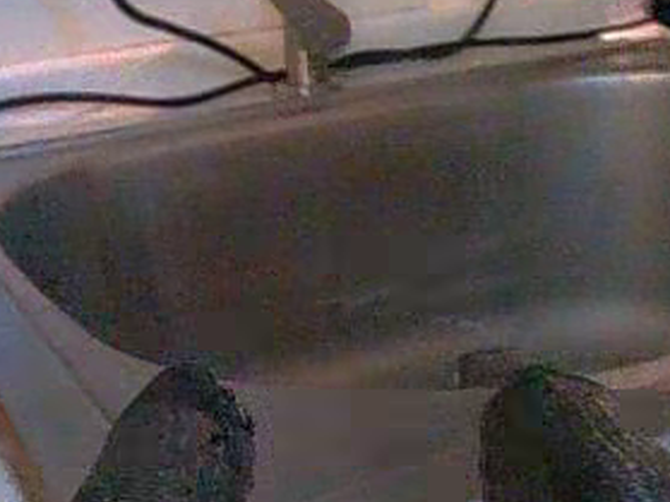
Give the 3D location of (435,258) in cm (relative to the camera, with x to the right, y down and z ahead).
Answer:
(6.2, 0.6, 61.4)

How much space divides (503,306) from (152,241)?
0.248 metres

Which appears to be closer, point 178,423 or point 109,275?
point 178,423

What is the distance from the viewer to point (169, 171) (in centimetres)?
51.3

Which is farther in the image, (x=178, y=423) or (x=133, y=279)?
(x=133, y=279)

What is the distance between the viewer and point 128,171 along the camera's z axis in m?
0.498

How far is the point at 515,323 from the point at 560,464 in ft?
1.875

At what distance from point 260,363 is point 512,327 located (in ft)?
0.595

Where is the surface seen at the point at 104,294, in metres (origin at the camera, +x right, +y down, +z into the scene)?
(-0.118, 0.023, 0.490)

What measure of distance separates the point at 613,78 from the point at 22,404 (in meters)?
0.508

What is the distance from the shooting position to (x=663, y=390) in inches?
7.68

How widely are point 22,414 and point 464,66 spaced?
0.516 m

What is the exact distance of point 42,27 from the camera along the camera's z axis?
1.805ft

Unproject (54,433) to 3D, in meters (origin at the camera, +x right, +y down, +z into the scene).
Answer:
(-0.058, 0.038, 0.196)

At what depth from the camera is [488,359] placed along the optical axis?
0.621m

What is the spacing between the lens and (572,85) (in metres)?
0.630

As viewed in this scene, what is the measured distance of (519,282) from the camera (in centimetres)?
64.6

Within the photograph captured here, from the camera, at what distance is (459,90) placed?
0.614 m

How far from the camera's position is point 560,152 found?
2.087 ft

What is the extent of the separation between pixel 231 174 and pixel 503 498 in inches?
17.97
